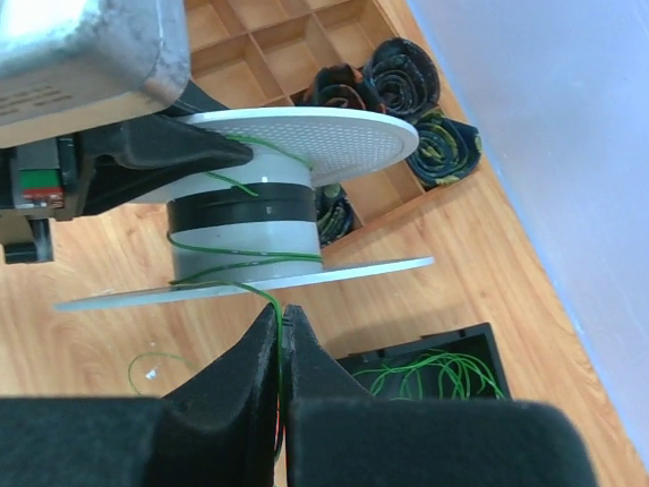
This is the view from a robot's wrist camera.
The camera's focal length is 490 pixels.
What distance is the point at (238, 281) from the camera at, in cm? It's 23.0 cm away.
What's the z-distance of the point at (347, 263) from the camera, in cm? About 55.3 cm from the camera.
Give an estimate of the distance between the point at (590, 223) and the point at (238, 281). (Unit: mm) Around 468 mm.
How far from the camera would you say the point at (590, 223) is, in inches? It's about 21.8 in away.
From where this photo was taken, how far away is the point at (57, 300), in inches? Approximately 18.1 in.
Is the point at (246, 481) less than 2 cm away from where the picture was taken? nope
